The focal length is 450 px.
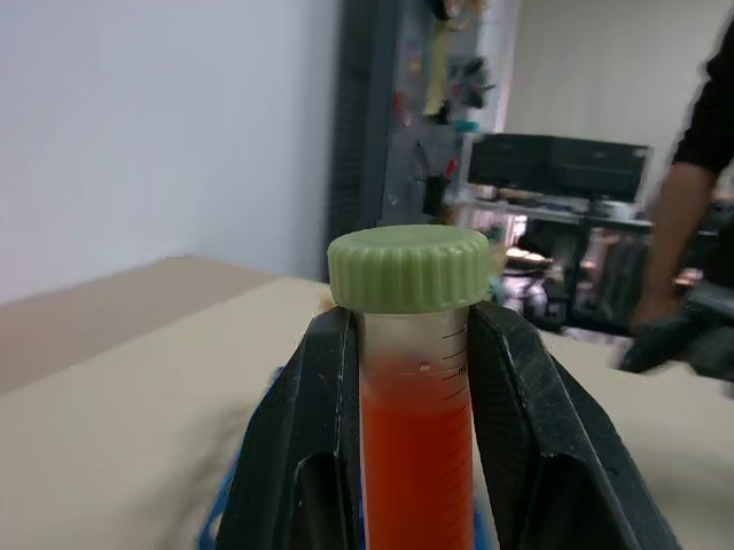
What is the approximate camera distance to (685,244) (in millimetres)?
796

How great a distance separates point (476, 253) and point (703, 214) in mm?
909

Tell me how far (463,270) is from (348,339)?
0.025 metres

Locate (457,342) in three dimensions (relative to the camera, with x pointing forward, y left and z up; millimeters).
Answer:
(91, -18, -13)

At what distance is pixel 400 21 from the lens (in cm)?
99.9

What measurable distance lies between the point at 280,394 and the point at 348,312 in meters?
0.026

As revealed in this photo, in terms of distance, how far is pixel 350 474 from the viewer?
0.062 metres

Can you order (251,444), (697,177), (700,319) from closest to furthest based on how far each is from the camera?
(251,444), (700,319), (697,177)

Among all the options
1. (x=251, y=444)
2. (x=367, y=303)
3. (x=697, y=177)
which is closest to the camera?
(x=251, y=444)

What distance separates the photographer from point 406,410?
3.71 inches

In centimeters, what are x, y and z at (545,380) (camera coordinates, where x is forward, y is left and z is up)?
(6.8, -2.7, -1.5)

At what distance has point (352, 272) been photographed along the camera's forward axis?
0.084 m

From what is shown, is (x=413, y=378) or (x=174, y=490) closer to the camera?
(x=413, y=378)

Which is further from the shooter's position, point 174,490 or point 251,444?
point 174,490

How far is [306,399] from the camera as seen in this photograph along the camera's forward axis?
66mm

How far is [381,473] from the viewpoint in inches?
3.98

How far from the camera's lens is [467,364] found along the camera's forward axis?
0.306ft

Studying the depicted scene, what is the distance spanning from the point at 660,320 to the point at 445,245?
211 millimetres

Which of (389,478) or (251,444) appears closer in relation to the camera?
(251,444)

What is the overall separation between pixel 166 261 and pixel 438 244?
0.764 m

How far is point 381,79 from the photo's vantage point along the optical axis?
104.6 cm

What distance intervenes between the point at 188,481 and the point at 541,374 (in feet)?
0.930

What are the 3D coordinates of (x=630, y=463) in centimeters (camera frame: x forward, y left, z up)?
(5.9, -3.4, -2.4)
